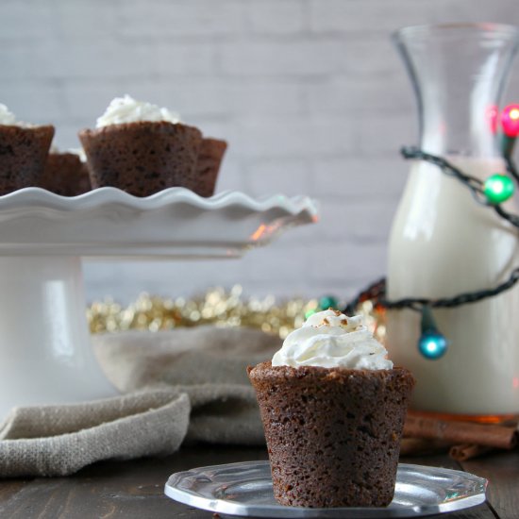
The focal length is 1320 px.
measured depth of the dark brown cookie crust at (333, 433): 49.6 centimetres
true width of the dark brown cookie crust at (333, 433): 6.0 centimetres
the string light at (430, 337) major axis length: 2.7 centimetres
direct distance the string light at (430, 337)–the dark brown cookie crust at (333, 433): 15.5 centimetres
